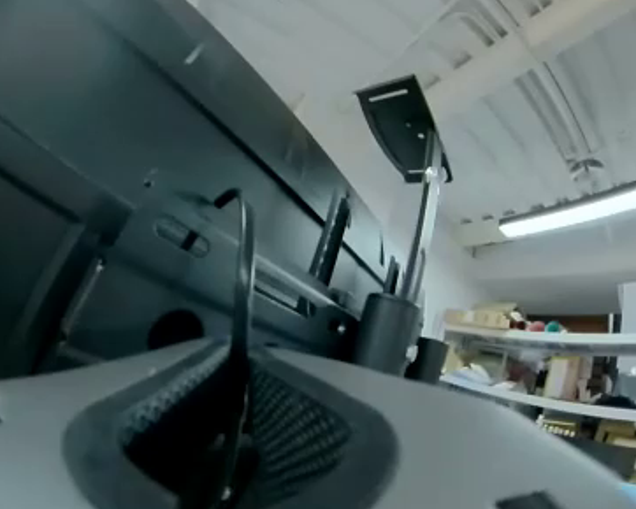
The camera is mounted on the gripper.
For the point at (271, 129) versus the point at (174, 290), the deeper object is the point at (271, 129).
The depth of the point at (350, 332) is 24.4 centimeters.
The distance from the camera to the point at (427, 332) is 247.4 centimeters.
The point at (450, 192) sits 246.3 centimeters from the camera.
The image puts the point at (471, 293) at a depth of 302.1 centimeters.
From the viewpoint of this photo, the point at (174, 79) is 17.4 centimeters away.
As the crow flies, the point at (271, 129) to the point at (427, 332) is 258.1 centimeters.
